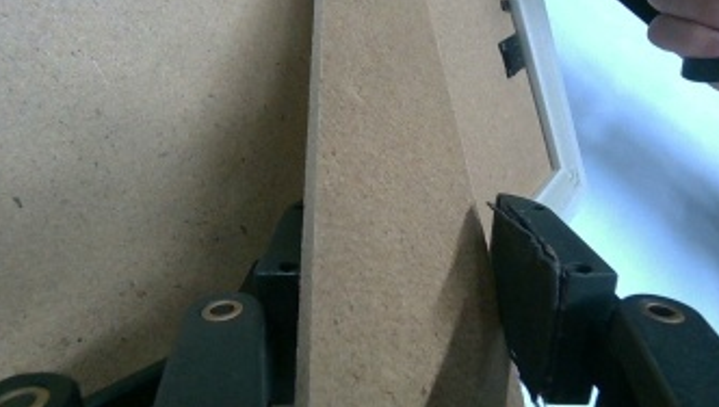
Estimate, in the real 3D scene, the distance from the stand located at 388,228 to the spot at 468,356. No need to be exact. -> Around 3 centimeters
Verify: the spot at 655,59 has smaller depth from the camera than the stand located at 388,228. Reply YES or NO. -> NO
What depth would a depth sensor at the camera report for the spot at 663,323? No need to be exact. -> Around 7 centimeters
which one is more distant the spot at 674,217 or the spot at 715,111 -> The spot at 715,111
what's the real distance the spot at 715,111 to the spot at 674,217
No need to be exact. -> Around 18 centimeters
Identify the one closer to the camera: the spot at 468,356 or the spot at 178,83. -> The spot at 468,356
